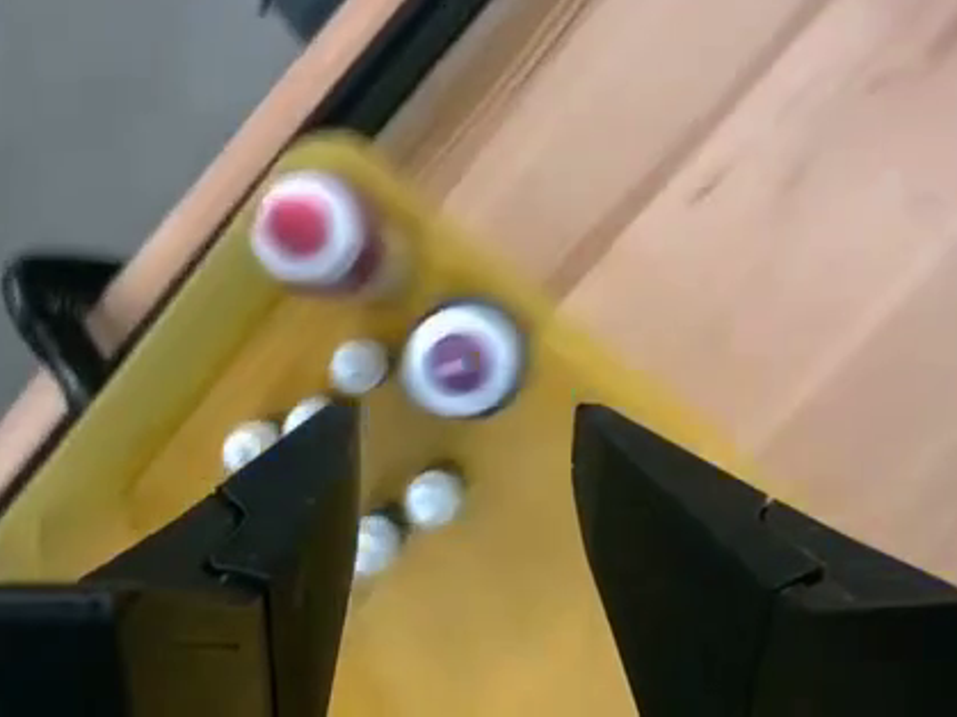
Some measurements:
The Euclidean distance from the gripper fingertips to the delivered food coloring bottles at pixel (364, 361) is 14 centimeters.
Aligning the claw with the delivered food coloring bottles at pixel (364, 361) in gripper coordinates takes 3 centimeters left and 5 centimeters down.
